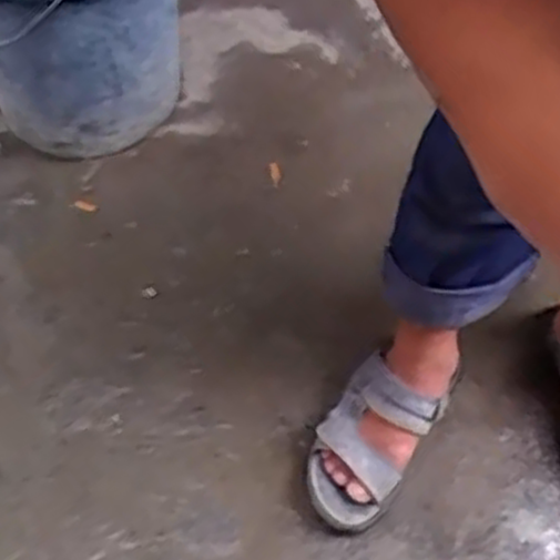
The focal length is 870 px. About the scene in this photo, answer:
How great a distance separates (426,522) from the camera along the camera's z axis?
98.2 centimetres

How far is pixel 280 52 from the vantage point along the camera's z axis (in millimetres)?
1375

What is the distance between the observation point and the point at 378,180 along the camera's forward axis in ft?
4.025

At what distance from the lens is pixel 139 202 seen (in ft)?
3.891

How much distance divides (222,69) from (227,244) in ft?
1.156

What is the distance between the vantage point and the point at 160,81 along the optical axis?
116.1 centimetres

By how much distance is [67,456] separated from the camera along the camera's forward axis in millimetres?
1002

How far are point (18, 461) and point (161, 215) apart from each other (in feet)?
1.218

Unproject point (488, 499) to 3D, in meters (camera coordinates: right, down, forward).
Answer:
(0.229, 0.241, 1.000)

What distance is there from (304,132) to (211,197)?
0.192 m

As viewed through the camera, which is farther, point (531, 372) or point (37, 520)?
point (531, 372)

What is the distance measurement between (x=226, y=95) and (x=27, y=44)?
0.380 meters

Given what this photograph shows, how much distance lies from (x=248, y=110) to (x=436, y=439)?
550 millimetres

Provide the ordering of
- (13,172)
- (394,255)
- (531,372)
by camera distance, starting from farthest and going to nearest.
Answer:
1. (13,172)
2. (531,372)
3. (394,255)

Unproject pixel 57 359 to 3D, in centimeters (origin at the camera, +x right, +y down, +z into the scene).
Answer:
(-27.6, 9.9, 106.3)

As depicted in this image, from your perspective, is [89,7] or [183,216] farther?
[183,216]

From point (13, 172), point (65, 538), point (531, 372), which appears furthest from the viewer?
point (13, 172)

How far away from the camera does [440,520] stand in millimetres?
986

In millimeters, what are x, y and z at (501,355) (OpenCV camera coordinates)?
(266, 89, 1077)

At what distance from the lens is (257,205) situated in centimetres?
118.9

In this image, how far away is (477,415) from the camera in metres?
1.042

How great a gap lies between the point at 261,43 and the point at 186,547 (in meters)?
0.795

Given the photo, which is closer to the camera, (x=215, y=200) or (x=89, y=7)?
(x=89, y=7)
